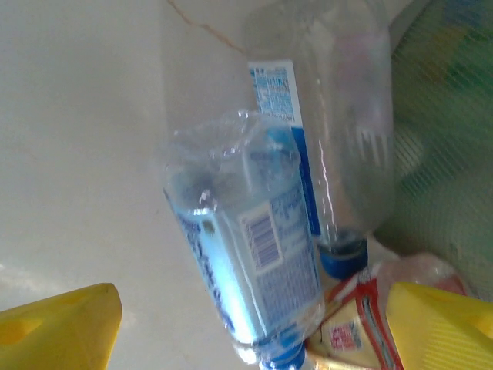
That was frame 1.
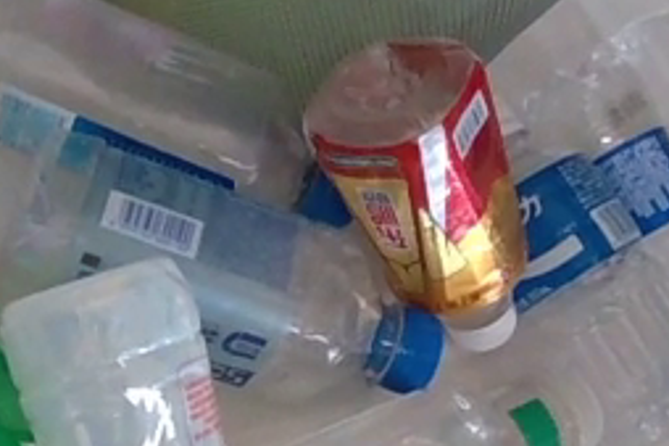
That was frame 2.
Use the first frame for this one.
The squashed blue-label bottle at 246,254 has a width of 2 inches.
